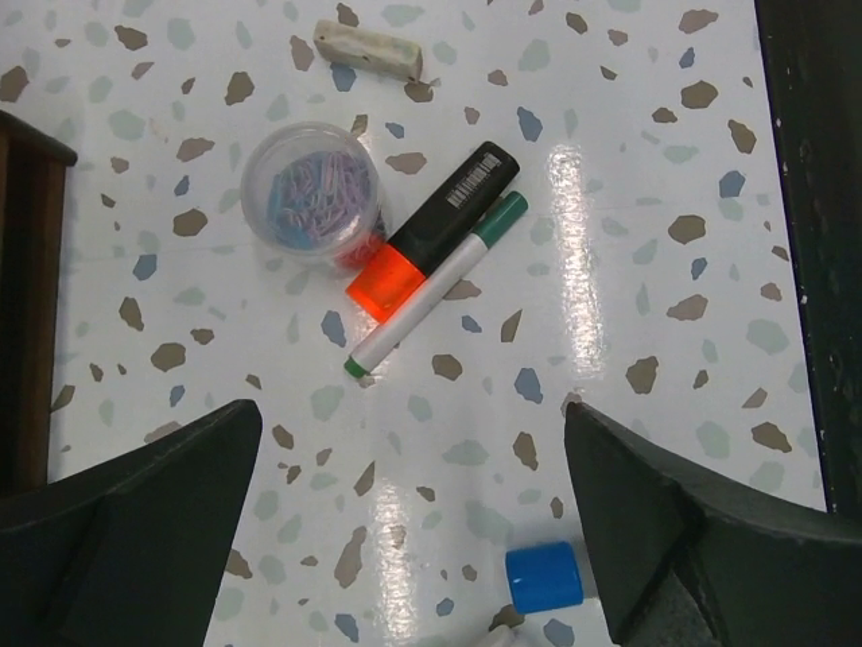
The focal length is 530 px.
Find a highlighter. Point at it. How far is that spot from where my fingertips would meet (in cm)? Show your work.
Where the fingertips would meet: at (410, 414), depth ≈ 14.8 cm
Highlighter: at (441, 223), depth ≈ 25.6 cm
Forward = object depth − fingertip depth = 25.6 − 14.8 = 10.8 cm
Right of the fingertips ≈ 0.9 cm
Down from the fingertips ≈ -7.5 cm
Straight-line distance = √(forward² + right² + down²) = √(10.8² + 0.9² + (-7.5)²) = 13.2 cm
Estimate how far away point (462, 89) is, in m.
0.28
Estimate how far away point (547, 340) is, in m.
0.27
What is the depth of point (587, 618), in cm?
25.4
